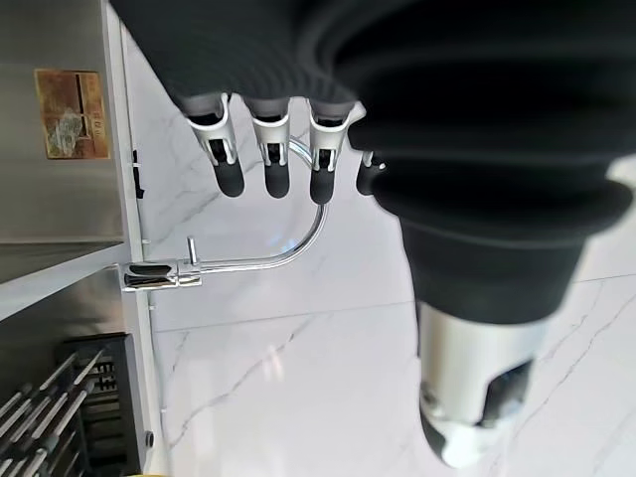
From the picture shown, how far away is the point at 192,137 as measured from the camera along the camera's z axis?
546 millimetres

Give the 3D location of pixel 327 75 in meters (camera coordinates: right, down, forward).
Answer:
(0.001, -0.037, 0.062)

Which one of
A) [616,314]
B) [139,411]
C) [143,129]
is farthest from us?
[616,314]

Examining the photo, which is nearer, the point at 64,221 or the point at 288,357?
the point at 64,221

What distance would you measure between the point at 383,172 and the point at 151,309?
2.016 feet

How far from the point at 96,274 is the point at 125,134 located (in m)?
0.241

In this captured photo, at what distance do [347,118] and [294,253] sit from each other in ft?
1.423

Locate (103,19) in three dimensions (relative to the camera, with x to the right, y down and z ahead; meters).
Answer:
(-0.289, -0.314, 0.399)

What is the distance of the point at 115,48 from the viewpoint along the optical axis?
46.8cm

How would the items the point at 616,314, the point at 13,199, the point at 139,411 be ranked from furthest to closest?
the point at 616,314
the point at 139,411
the point at 13,199

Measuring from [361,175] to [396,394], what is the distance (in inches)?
27.92

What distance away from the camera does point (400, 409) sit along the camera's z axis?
76.0cm

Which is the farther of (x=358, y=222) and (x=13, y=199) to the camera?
(x=358, y=222)

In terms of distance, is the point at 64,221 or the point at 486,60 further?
the point at 64,221

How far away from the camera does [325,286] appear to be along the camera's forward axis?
65.9cm

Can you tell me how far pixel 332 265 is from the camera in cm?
65.6

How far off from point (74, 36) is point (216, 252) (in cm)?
35.9

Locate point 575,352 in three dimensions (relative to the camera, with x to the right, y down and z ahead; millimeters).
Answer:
(708, 266, 859)

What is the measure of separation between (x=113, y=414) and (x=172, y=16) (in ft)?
1.676

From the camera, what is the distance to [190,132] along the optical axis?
1.785ft

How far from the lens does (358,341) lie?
0.699 meters

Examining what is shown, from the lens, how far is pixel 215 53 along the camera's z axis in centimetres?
6.3

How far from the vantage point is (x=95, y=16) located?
39.4 cm
